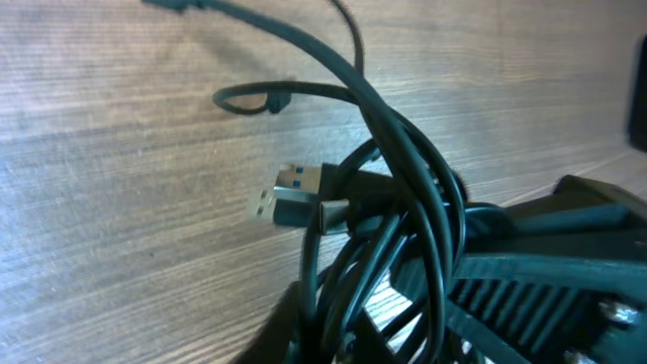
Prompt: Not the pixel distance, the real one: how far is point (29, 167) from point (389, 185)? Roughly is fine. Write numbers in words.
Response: one hundred sixty-three millimetres

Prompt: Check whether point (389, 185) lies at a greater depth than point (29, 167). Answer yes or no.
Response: no

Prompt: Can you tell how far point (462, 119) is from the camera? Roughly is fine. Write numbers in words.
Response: two hundred ninety-eight millimetres

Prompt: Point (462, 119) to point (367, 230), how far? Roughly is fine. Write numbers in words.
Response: two hundred forty-two millimetres

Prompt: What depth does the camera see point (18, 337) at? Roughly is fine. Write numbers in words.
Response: one hundred forty-nine millimetres

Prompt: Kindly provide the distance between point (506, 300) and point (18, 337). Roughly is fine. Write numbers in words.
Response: two hundred seven millimetres

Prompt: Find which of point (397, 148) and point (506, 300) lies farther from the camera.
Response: point (506, 300)

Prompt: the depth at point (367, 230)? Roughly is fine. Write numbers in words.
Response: ninety-six millimetres

